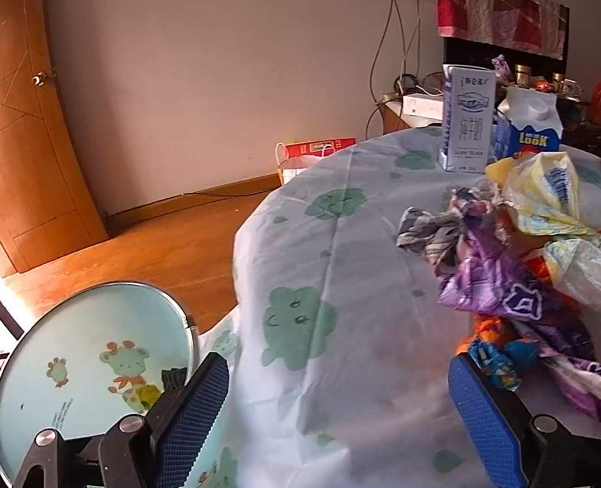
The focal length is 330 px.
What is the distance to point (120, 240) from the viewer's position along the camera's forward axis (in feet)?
5.33

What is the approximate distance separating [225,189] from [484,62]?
1.57 metres

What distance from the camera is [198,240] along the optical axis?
150.2 cm

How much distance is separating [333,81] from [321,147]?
1.235ft

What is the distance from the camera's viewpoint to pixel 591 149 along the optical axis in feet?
4.62

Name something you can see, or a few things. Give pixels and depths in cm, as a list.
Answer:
- bin (85, 342): 29.6 cm
- table (338, 261): 24.6 cm

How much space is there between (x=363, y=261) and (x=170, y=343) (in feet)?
0.67

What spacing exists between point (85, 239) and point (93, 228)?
92 millimetres

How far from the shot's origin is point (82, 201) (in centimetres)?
150.3

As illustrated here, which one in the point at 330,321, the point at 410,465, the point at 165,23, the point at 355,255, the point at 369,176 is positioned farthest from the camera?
the point at 165,23

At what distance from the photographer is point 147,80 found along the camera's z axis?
137.9 centimetres

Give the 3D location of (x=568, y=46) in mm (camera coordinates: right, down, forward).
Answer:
(1627, -1330, 1313)

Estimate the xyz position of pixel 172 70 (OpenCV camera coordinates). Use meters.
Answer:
(-0.640, -0.848, 1.383)

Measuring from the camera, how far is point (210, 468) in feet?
0.63

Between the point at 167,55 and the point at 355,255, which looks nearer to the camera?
the point at 355,255

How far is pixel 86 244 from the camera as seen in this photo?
1.63 m

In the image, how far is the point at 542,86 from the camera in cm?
121.2

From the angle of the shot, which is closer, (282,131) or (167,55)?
(167,55)
